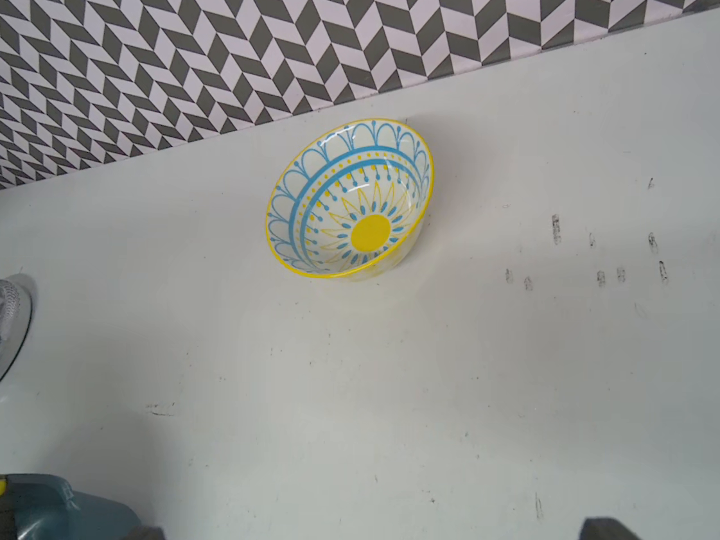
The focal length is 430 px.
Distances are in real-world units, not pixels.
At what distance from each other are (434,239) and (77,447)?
12.75 inches

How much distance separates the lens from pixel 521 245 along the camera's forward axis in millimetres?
287

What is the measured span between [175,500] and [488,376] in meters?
0.22

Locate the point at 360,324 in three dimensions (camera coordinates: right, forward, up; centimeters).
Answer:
(0.0, 29.8, -3.6)

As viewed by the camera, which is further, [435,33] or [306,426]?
[435,33]

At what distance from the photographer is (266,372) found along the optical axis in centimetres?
30.4

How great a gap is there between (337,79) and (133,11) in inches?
7.53

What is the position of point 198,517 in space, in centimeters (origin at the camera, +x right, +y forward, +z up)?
(-10.5, 26.9, -15.2)

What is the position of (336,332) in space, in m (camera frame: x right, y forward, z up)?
(-0.016, 0.300, -0.042)

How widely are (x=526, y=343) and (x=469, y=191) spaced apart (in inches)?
4.65

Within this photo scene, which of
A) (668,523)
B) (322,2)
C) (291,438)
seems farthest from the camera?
(322,2)

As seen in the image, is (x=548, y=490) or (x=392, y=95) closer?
(x=548, y=490)

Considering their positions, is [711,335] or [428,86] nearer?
[711,335]

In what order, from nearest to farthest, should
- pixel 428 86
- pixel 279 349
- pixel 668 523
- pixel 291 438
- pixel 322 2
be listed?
pixel 668 523, pixel 291 438, pixel 279 349, pixel 322 2, pixel 428 86

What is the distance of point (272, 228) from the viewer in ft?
0.99

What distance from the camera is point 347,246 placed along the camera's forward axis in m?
0.33

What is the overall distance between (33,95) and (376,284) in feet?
1.47

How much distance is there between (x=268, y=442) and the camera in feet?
0.91

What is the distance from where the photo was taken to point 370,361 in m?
0.28

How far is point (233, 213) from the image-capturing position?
0.41 meters

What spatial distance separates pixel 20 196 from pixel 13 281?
16.5 cm

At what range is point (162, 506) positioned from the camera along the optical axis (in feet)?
0.92

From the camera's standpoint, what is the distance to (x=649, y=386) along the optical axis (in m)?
0.22
